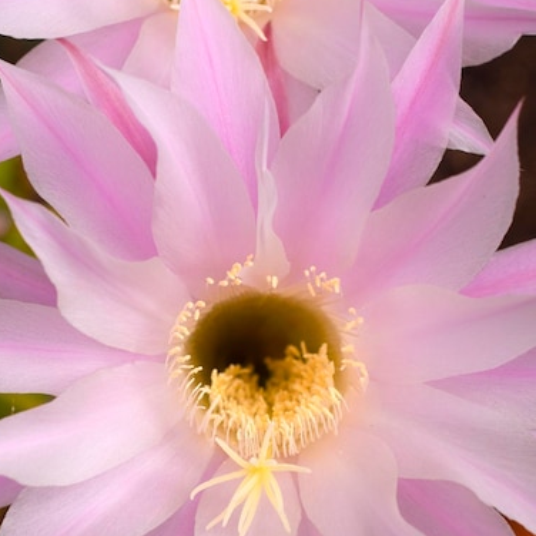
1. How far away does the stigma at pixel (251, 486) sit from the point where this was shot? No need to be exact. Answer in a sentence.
The stigma at pixel (251, 486) sits about 9 inches away.
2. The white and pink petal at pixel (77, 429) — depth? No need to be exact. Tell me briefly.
9 inches or so.
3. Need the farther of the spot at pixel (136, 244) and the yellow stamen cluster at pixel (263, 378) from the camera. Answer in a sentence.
It's the yellow stamen cluster at pixel (263, 378).
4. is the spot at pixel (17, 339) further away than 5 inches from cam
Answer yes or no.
Yes.
